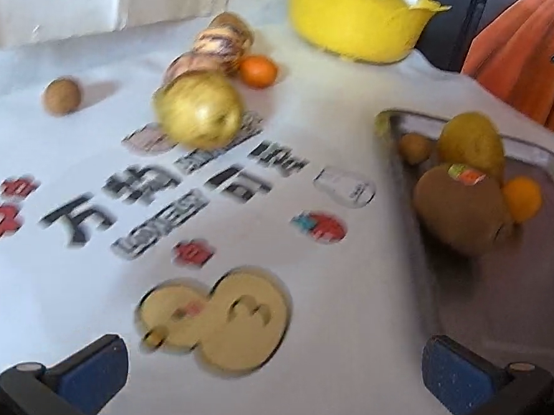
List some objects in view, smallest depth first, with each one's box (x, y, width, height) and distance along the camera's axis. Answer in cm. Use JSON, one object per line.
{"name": "brown round fruit", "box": [413, 164, 101, 93], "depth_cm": 24.6}
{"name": "yellow pear", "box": [153, 71, 91, 79], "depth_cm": 26.6}
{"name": "small brown ball", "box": [42, 77, 40, 39], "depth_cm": 29.0}
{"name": "small orange fruit", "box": [503, 176, 40, 47], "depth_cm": 29.9}
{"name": "small brown ball", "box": [398, 133, 35, 33], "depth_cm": 34.2}
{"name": "small orange fruit", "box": [238, 55, 41, 34], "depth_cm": 39.5}

